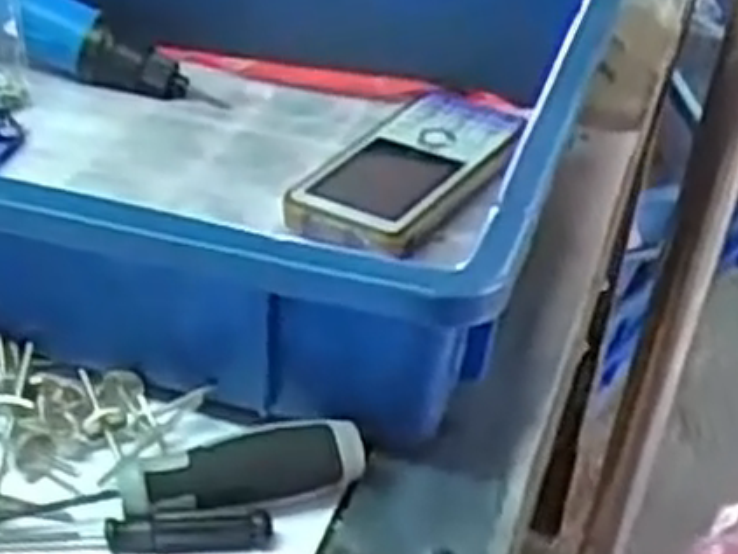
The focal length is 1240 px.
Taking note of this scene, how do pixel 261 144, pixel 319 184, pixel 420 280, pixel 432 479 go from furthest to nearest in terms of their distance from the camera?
pixel 261 144, pixel 319 184, pixel 432 479, pixel 420 280

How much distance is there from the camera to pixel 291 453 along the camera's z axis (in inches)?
15.14

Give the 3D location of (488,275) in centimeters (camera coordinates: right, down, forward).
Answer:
(3.5, 0.0, 37.0)

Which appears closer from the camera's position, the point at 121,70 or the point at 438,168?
the point at 438,168

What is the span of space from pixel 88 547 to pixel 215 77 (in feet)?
1.131

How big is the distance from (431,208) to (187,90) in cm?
18.9

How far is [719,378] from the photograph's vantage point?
1.786m

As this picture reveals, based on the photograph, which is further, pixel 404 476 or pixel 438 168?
pixel 438 168

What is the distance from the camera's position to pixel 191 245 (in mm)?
378

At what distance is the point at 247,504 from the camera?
1.227ft

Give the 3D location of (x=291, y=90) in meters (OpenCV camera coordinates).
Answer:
(-0.041, -0.096, 0.652)

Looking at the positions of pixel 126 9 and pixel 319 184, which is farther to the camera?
pixel 126 9

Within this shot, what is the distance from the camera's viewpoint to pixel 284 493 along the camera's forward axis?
38.0 cm

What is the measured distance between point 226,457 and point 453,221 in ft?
0.605

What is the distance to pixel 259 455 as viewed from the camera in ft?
1.253

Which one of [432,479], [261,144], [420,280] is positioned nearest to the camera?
[420,280]

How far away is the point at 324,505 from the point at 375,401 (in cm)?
4.4

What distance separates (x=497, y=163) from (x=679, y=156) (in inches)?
26.72

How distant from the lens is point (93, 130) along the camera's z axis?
60.2 centimetres

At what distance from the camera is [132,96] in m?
0.626

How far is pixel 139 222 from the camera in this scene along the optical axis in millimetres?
387

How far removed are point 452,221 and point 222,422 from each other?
15.0 centimetres

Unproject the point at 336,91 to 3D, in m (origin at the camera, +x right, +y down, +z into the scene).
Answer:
(-0.017, -0.094, 0.644)
